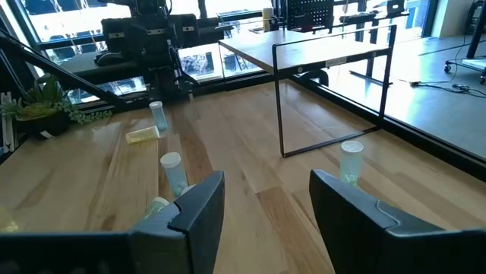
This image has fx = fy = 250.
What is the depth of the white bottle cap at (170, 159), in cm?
32.9
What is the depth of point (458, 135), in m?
1.873
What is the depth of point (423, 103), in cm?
240.2
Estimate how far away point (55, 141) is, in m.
0.569
